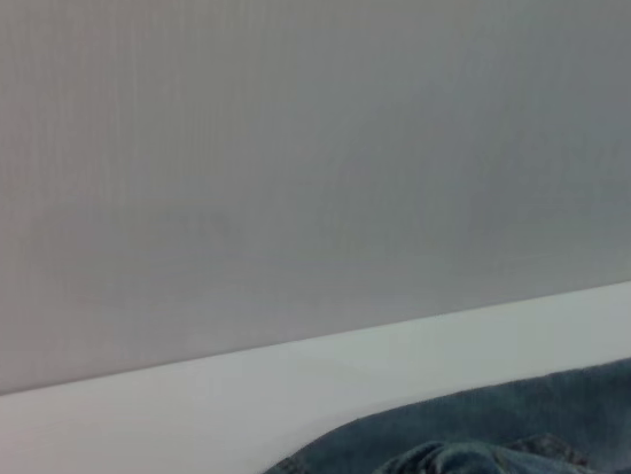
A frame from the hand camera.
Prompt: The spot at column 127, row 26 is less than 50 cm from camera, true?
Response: Yep.

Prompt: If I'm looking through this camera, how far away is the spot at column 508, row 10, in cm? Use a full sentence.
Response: The camera sees the spot at column 508, row 10 at a depth of 33.0 cm.

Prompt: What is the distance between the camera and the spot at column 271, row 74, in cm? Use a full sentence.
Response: Looking through the camera, the spot at column 271, row 74 is about 30.6 cm away.

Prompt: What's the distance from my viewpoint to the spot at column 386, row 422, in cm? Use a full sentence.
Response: The spot at column 386, row 422 lies at roughly 37.5 cm from the camera.

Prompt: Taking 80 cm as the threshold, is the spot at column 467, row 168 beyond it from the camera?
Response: Nope.

